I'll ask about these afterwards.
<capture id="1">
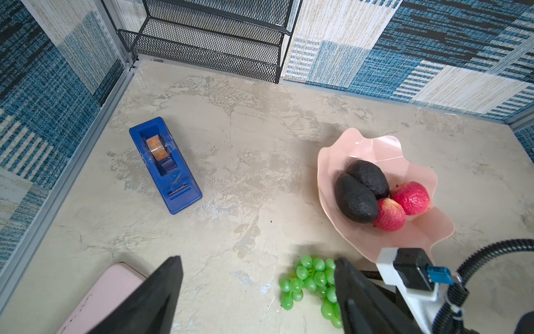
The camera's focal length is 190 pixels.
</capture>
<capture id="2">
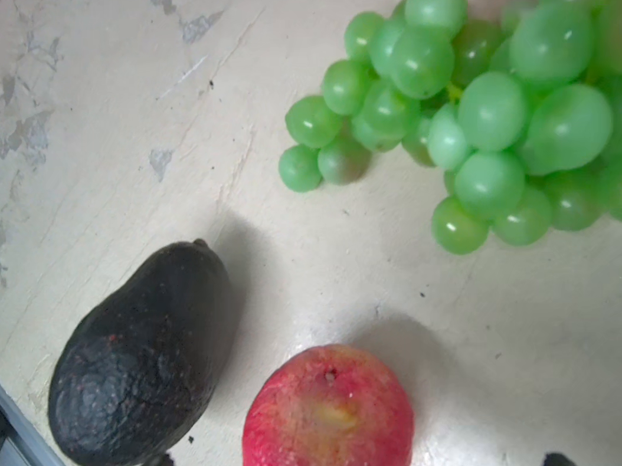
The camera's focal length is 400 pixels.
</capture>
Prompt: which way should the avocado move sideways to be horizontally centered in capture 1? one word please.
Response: Left

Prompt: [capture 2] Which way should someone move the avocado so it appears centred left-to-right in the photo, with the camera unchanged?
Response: Right

